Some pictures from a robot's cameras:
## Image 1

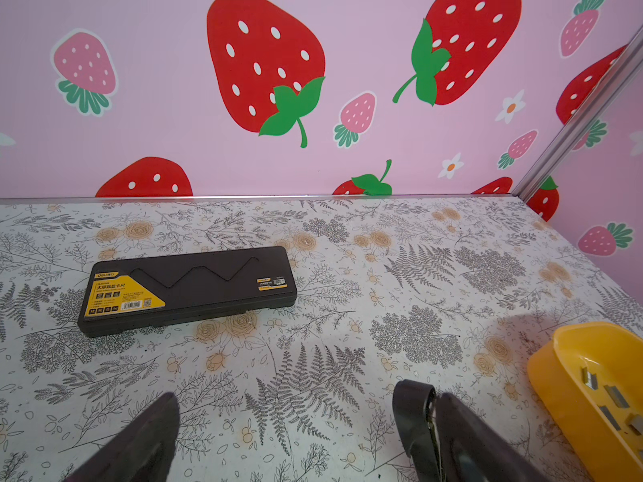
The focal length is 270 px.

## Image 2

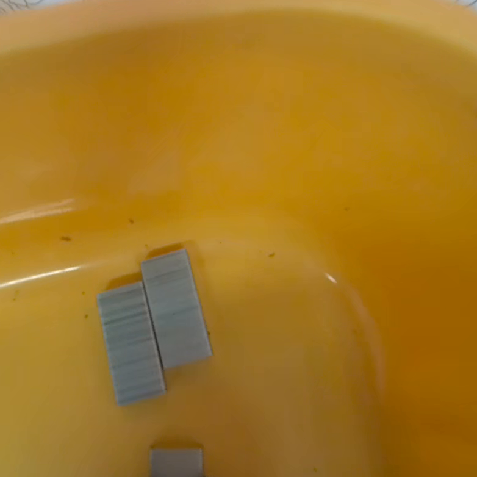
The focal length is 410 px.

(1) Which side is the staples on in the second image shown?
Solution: Left.
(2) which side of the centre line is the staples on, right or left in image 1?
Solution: Right.
